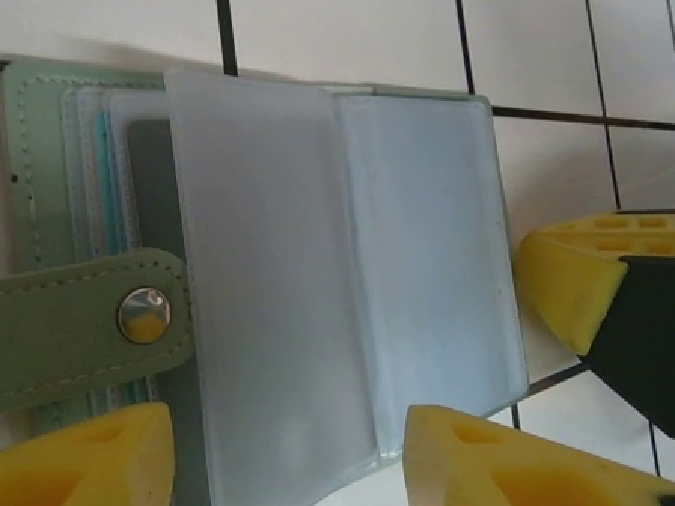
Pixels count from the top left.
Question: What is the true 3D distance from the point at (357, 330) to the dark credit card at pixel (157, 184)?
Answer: Straight line: 6.5 cm.

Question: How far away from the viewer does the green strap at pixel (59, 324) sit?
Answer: Its depth is about 9.8 cm.

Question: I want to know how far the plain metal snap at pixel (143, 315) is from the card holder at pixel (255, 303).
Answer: Best guess: 3.4 cm.

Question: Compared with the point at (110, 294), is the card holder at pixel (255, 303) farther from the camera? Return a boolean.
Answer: True

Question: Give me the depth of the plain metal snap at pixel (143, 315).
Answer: 10.3 cm from the camera.

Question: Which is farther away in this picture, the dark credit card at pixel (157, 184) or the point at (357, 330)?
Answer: The point at (357, 330) is farther.

